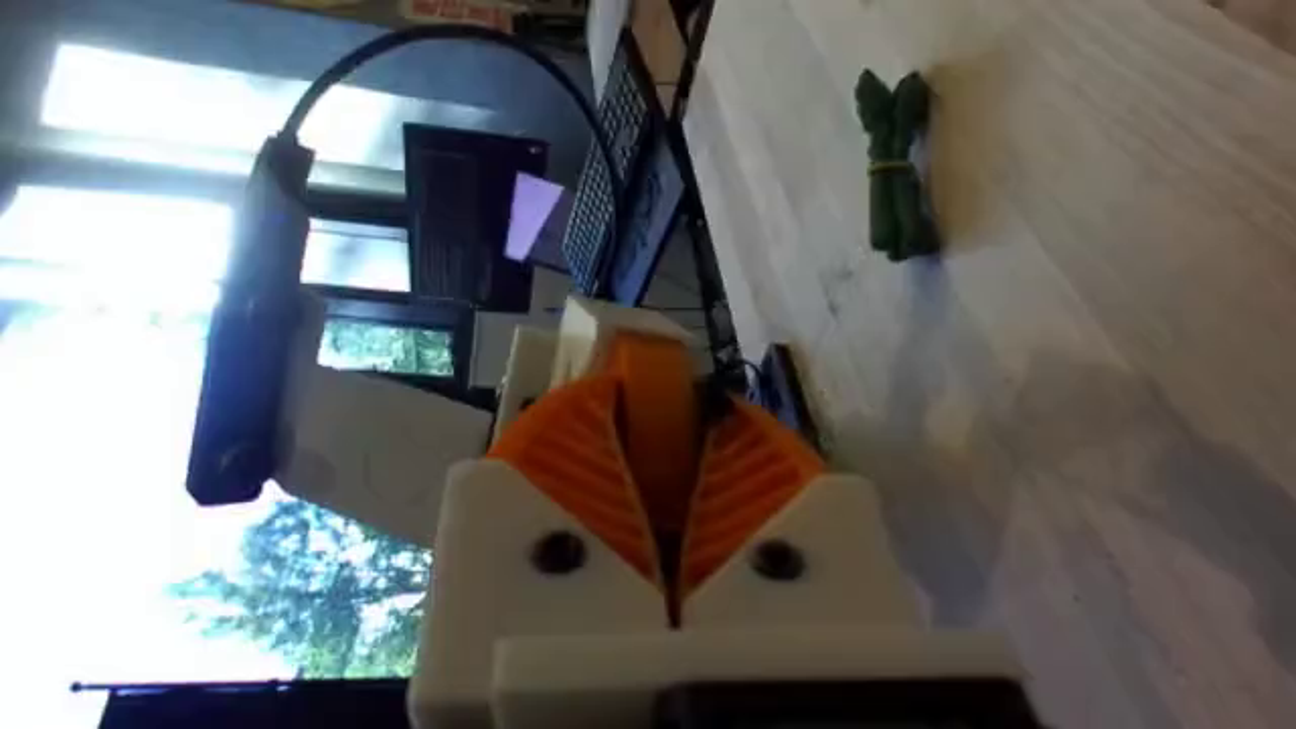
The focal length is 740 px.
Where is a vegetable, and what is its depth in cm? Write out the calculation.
Pixel: (894, 165)
Opposite edges: (892, 88), (903, 260)
Apparent size = √((903 - 892)² + (260 - 88)²) = 172 px
Actual size ≈ 8.7 cm
Depth = focal length × actual size / apparent size = 740 × 8.7 / 172 = 37.4 cm
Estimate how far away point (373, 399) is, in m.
0.295
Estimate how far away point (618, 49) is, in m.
0.983
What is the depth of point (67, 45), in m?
2.690
